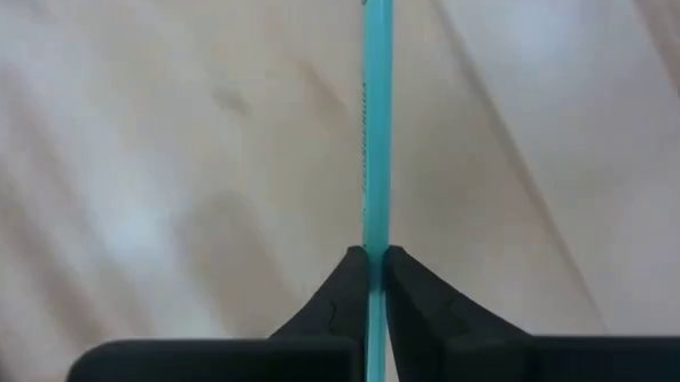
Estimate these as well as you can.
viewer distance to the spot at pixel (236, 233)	143 millimetres
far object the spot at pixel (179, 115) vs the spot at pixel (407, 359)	the spot at pixel (179, 115)
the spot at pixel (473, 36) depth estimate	112 millimetres
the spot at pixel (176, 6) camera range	131 millimetres
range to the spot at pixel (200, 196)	143 millimetres
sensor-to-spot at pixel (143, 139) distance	144 millimetres
